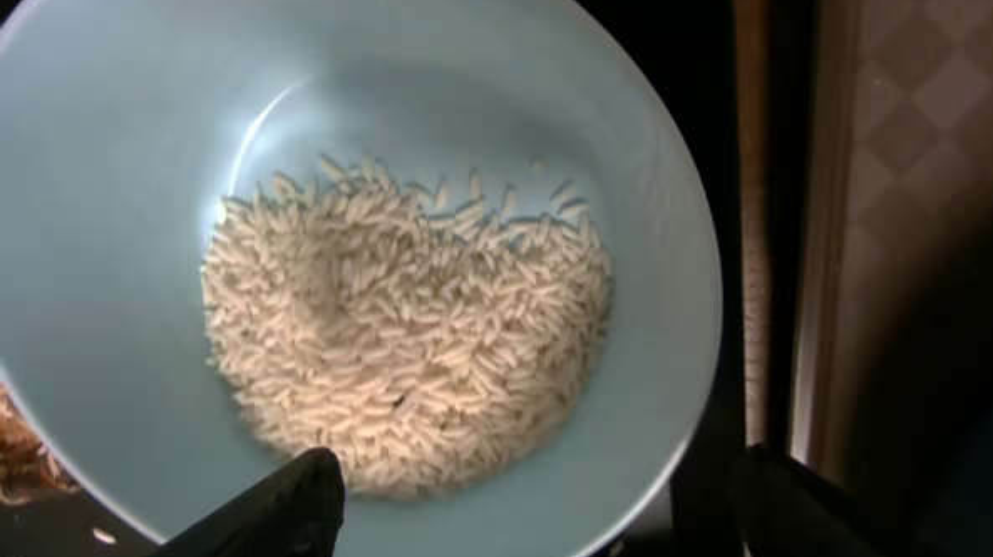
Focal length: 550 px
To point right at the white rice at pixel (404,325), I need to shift 28 millimeters to the left and 12 millimeters up.
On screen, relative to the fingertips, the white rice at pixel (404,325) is higher.
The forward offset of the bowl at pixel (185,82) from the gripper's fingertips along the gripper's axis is 35 millimeters.
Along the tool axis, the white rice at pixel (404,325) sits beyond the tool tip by 31 millimeters.
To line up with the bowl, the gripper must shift left.
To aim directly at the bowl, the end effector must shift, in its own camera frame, up.
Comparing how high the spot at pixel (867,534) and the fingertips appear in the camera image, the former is lower.
